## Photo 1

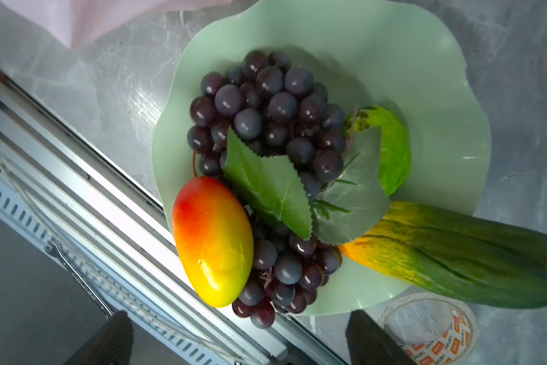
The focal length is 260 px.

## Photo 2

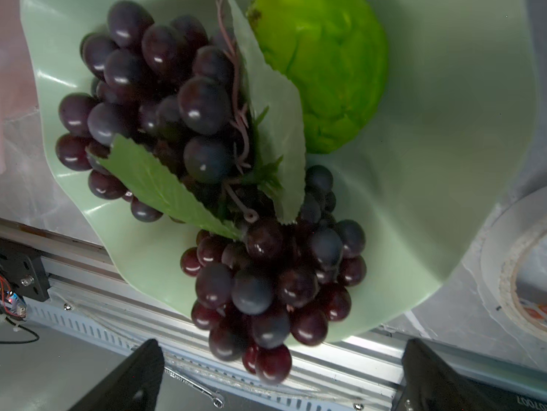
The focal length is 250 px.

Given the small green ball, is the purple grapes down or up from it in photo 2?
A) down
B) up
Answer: A
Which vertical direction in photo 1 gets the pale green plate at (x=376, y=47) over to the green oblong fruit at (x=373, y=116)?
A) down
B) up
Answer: A
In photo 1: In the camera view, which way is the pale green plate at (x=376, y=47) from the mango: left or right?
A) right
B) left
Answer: A
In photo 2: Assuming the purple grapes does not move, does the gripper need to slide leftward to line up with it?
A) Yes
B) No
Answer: A
